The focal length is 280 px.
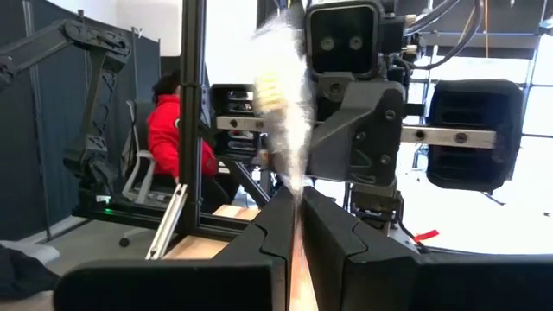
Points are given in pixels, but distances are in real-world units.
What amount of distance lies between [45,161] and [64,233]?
0.553 m

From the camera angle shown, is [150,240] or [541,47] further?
[541,47]

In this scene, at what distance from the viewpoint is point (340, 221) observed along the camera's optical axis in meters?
0.075

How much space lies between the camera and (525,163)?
3.724m

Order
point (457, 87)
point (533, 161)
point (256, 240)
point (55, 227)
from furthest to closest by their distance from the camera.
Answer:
1. point (533, 161)
2. point (55, 227)
3. point (457, 87)
4. point (256, 240)

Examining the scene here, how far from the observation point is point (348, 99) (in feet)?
0.496

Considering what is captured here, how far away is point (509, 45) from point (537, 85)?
0.655 metres

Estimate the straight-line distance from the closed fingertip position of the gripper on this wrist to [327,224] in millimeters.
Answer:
35

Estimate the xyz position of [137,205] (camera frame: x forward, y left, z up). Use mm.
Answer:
(630, 309, -117)

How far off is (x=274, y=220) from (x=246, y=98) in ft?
0.467

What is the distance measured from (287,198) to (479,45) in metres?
4.713

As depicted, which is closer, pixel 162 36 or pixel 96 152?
pixel 96 152

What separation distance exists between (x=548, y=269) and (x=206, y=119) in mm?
528

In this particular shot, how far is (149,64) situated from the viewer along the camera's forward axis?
3.130m

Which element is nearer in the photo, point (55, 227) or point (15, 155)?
point (15, 155)

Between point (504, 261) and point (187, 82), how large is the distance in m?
0.533

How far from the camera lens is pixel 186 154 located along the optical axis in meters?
0.531

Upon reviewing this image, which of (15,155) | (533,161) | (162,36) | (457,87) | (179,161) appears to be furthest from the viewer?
(533,161)

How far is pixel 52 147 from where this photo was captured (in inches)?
80.93

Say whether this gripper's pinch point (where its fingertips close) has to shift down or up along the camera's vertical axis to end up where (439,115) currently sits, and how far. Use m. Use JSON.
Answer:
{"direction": "up", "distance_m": 0.040}

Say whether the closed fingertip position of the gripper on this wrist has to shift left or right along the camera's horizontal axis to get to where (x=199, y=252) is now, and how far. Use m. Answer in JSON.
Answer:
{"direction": "left", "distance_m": 0.146}

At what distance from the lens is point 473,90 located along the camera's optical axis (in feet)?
0.482

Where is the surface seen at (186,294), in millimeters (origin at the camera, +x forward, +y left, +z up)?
(34, 11, -17)

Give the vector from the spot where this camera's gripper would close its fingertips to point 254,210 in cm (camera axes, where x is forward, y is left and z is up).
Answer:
(58.3, 6.1, -12.2)

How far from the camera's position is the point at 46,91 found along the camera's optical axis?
2.008m

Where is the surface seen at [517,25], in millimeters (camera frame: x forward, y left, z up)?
(3495, -3050, 1606)

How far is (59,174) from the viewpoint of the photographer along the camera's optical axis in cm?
210.7
